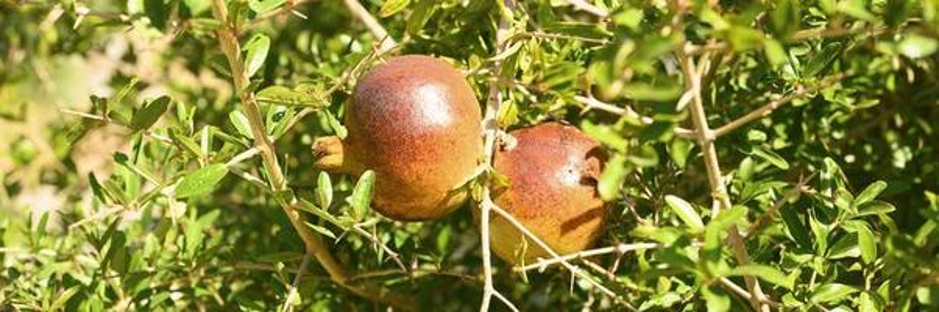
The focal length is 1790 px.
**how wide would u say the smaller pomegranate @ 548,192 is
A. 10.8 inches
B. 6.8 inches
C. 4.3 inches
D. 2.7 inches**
D

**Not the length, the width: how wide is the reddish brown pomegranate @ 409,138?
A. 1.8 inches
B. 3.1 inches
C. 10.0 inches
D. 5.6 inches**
B

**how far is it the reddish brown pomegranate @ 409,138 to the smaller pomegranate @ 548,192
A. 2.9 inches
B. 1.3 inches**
A

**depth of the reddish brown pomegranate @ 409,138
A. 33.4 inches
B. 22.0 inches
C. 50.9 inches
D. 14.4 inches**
A

